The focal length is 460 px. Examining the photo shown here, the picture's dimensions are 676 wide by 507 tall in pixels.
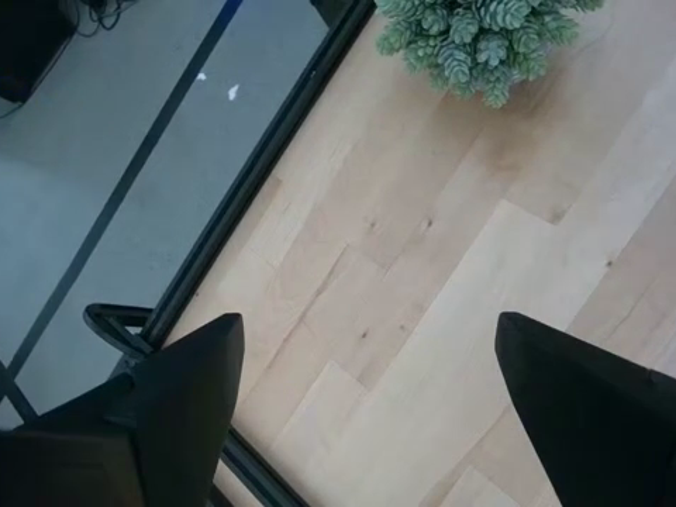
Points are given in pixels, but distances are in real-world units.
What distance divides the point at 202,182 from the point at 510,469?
146.7 centimetres

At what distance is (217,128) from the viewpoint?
1.621 m

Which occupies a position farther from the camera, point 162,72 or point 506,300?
point 162,72

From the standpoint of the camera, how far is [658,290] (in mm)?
325

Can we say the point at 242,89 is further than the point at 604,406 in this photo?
Yes

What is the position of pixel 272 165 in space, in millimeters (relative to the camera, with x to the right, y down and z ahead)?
(-66, -89, 459)

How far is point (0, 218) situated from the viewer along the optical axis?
2023 mm

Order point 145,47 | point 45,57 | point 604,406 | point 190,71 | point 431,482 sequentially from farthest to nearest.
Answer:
point 45,57 > point 145,47 > point 190,71 > point 431,482 > point 604,406

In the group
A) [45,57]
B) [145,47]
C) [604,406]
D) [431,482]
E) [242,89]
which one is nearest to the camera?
[604,406]

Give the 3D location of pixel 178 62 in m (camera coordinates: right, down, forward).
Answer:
(-0.621, -0.741, 1.757)

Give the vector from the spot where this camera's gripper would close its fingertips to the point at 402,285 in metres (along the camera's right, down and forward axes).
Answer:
(0.046, 0.007, 0.285)

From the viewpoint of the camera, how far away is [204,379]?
82mm

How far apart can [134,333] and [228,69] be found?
55.47 inches

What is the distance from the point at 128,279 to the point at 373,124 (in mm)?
1479

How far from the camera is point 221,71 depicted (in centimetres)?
166.3

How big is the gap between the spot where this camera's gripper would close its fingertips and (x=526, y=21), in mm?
271

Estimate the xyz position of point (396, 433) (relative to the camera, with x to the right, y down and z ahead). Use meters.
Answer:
(0.048, 0.148, 0.374)

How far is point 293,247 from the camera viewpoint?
44.1 centimetres

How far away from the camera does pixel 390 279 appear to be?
0.399 meters

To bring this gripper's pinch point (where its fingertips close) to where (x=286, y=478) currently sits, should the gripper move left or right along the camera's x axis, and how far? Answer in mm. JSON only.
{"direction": "left", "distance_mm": 55}

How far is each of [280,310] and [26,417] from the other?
1830mm

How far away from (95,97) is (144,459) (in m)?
2.217

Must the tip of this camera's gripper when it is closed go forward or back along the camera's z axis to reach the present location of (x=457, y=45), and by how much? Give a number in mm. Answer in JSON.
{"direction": "forward", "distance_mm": 192}

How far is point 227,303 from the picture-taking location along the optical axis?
18.00 inches

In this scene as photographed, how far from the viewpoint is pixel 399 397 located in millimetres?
378

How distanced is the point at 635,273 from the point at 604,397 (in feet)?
1.033

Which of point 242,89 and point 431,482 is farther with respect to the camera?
point 242,89
